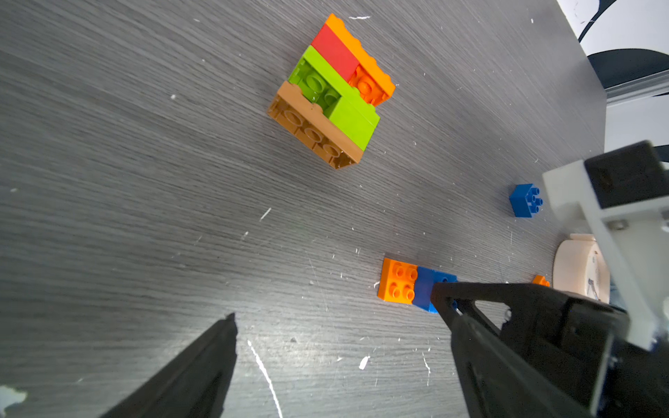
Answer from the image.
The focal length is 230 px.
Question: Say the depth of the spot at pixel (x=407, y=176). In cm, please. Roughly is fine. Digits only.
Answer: 22

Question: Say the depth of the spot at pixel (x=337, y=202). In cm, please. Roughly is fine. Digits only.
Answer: 18

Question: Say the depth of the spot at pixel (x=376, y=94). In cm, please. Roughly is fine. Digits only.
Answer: 19

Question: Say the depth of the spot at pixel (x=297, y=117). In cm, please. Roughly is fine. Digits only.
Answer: 15

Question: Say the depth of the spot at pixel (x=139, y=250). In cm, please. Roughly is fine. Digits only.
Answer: 12

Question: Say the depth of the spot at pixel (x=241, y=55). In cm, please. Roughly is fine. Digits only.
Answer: 15

